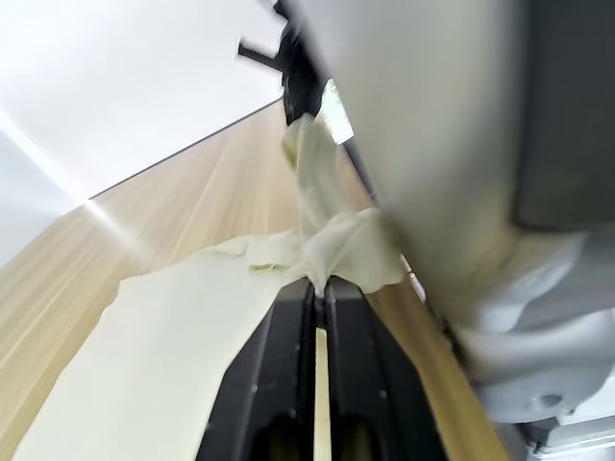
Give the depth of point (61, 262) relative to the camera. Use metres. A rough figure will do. 0.52
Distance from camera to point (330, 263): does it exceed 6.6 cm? Yes
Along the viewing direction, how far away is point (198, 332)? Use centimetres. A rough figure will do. 24
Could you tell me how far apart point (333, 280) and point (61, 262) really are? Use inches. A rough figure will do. 25
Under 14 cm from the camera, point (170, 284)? No
